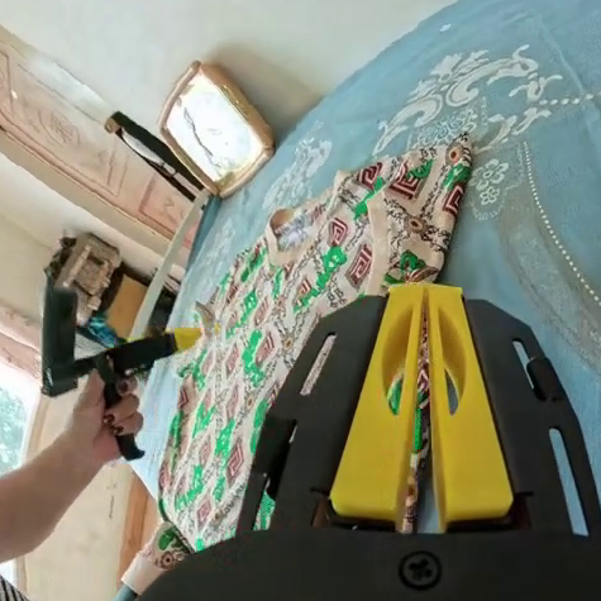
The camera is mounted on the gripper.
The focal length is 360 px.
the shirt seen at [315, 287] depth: 0.39 metres
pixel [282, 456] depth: 0.07 metres
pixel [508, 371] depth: 0.07 metres
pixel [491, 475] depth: 0.06 metres
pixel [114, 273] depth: 2.36 metres
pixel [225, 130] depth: 0.99 metres
